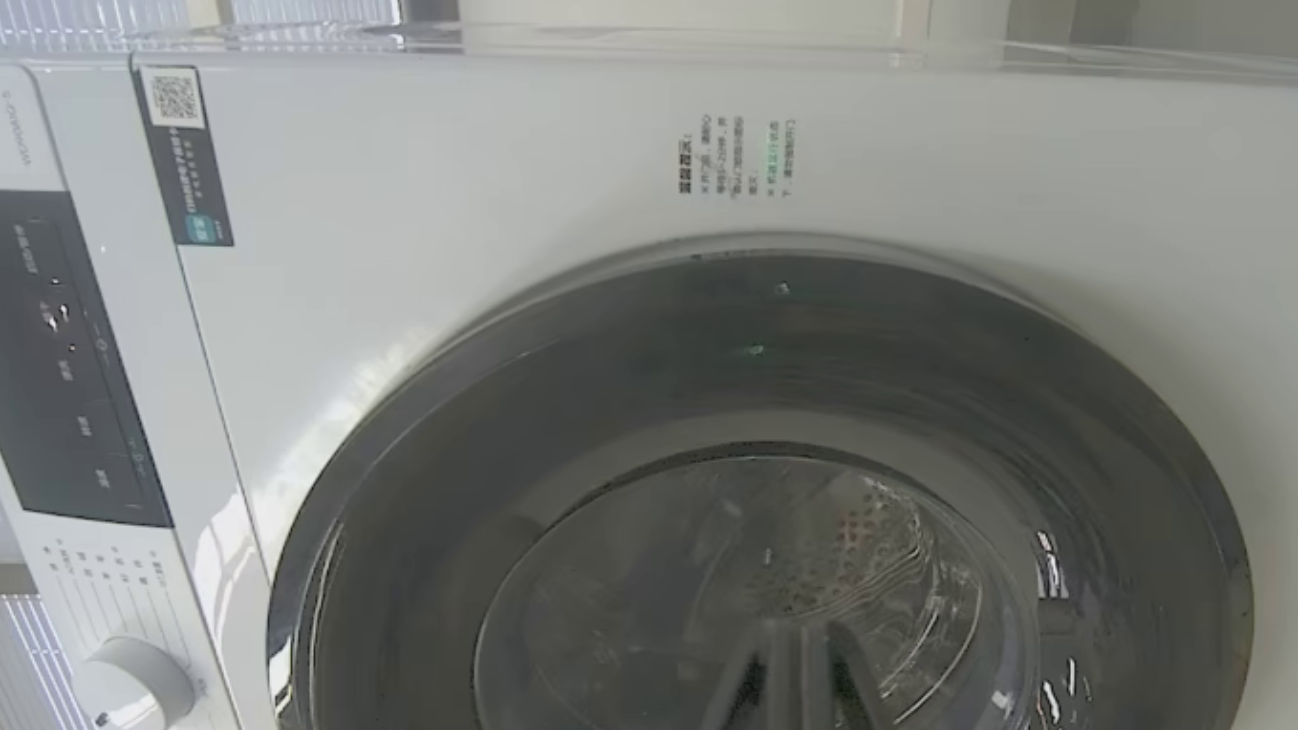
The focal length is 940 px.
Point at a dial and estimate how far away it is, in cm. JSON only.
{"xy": [134, 688], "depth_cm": 45.4}
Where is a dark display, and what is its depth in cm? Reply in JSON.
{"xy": [39, 352], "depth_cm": 38.5}
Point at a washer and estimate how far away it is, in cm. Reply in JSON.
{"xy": [1081, 192], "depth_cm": 37.5}
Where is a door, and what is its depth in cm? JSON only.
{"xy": [756, 572], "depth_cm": 49.4}
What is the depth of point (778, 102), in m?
0.351
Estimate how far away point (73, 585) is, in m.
0.444
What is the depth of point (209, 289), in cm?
37.2
